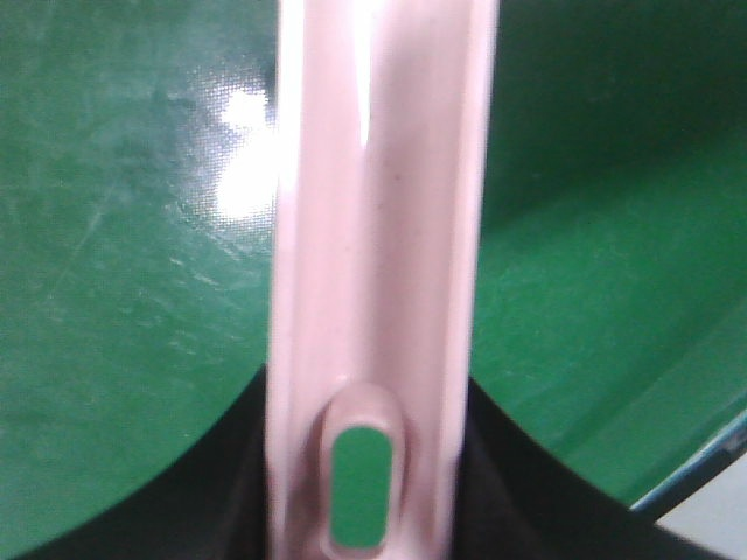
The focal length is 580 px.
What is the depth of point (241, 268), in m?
0.196
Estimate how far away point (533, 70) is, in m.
0.159
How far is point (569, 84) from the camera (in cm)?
15.9
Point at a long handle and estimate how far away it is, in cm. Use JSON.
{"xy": [385, 86], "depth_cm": 9.8}
